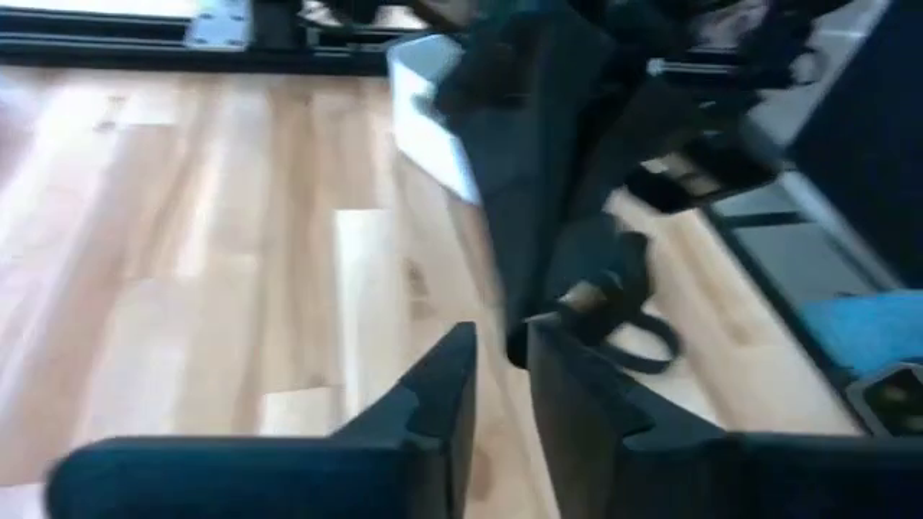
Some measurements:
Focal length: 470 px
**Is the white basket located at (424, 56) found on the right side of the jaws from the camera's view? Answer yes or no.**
no

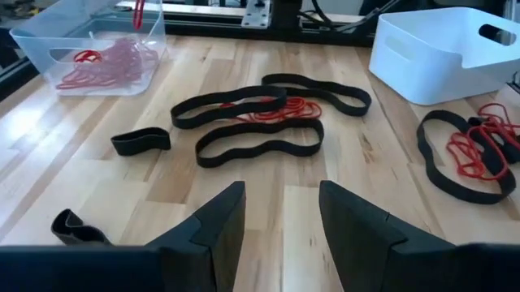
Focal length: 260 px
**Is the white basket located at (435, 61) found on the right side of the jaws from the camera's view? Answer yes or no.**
yes

